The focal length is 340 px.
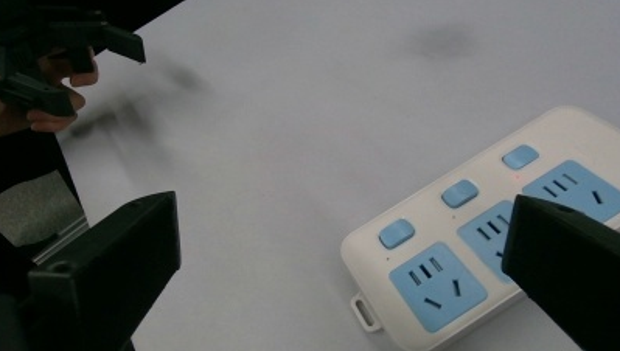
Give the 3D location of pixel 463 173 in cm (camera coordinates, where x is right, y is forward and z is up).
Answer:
(8.9, 19.6, 0.1)

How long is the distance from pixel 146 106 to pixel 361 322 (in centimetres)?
33.9

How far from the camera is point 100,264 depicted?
0.201 ft

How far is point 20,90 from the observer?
0.255 m

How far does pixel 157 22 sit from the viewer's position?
51.9cm

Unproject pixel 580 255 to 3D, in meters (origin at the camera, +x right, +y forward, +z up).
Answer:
(0.056, 0.070, -0.017)

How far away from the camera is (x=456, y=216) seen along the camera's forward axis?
0.182 metres

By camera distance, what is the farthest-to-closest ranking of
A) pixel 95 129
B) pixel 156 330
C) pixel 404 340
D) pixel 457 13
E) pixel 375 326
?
pixel 95 129, pixel 457 13, pixel 156 330, pixel 375 326, pixel 404 340

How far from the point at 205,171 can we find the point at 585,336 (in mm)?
277

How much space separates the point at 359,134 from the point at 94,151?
0.295m

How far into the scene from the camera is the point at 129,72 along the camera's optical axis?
45.4 centimetres

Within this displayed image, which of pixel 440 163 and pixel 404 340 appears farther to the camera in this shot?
pixel 440 163

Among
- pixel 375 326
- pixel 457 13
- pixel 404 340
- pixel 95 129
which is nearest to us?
pixel 404 340

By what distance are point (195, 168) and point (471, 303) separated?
0.243 m

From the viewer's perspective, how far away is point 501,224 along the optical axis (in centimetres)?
17.3

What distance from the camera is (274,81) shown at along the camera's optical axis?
1.134 feet

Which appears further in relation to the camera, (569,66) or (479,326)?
(569,66)

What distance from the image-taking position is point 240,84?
1.184 feet

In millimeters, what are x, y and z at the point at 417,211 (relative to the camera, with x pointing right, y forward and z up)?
(60, 191, -21)

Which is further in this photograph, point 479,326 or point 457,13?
point 457,13

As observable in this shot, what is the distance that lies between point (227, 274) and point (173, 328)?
0.162 feet

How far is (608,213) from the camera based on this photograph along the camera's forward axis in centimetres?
16.2

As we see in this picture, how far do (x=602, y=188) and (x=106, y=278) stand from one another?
0.213 meters
